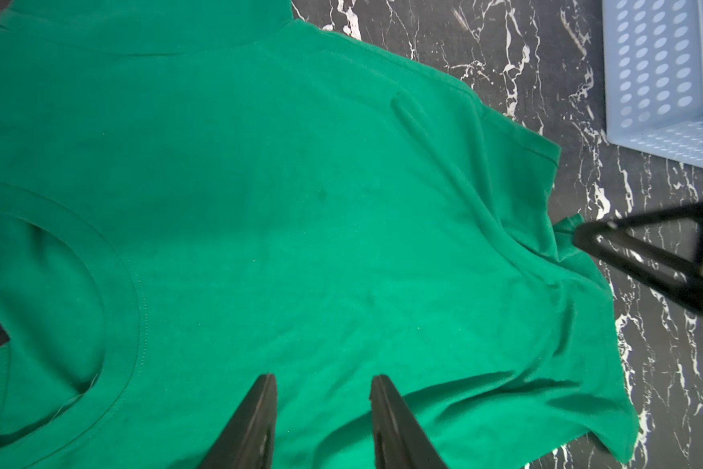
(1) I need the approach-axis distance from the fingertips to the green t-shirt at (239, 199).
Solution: Still 14.0 cm.
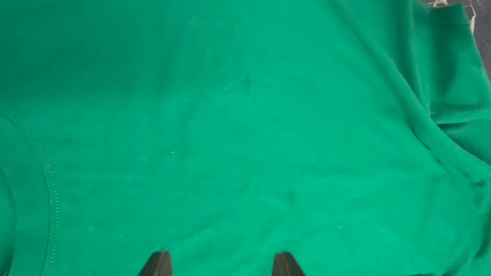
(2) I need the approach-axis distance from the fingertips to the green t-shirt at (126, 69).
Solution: Still 13.0 cm.
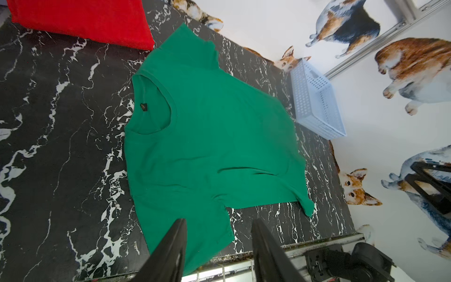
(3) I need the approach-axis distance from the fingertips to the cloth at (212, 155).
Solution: Still 29.3 cm.
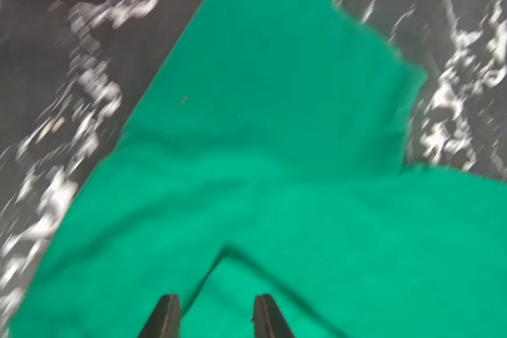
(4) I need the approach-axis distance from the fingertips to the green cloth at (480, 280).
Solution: Still 9.7 cm.
